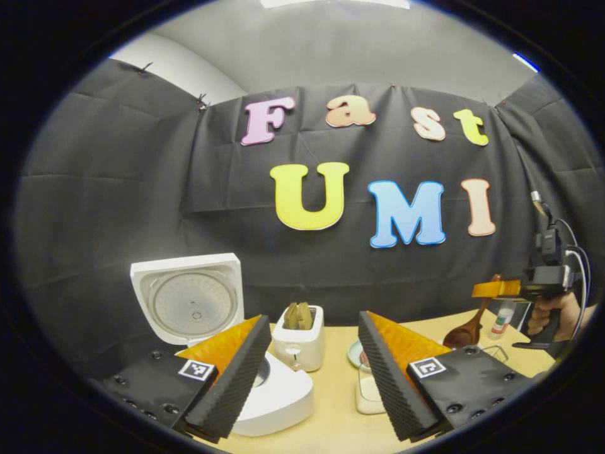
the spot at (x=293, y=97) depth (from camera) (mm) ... 917
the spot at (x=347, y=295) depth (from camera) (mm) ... 854
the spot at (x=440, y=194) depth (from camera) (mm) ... 745
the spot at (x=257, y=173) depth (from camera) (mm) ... 944
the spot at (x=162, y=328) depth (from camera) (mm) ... 333
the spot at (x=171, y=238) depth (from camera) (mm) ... 889
